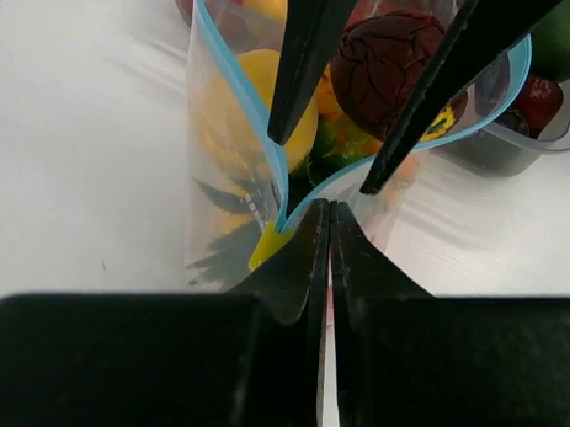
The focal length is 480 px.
If the image were flipped left-to-right, on which side of the dark red fruit at [539, 100] would the dark purple cracked-skin toy fruit at [383, 53] be, right or left?
right
If a robot misplaced the dark purple cracked-skin toy fruit at [383, 53] onto the dark red fruit at [539, 100]'s location, which direction in the image fixes it, left or right?
left
Suppose a radar at the camera lens pinged once. Would the echo off the dark purple cracked-skin toy fruit at [383, 53] arrive before the echo off the dark red fruit at [539, 100]?
yes
